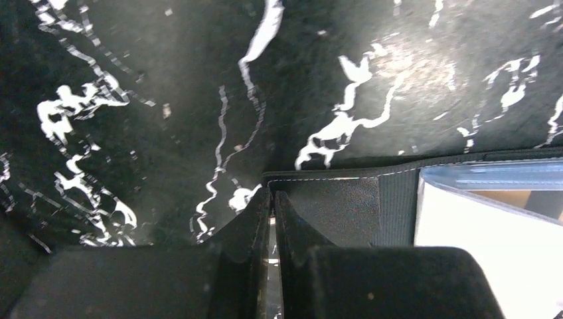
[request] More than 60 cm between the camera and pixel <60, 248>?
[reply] no
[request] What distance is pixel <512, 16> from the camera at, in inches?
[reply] Roughly 3.4 in from the viewpoint.
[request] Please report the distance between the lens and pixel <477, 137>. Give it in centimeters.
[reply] Close to 11.6 cm.
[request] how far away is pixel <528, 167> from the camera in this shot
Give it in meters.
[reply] I'd estimate 0.112 m.
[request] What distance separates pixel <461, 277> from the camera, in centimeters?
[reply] The camera is 3.1 cm from pixel <461, 277>.
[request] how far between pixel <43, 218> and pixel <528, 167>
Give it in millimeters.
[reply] The distance is about 303 mm.
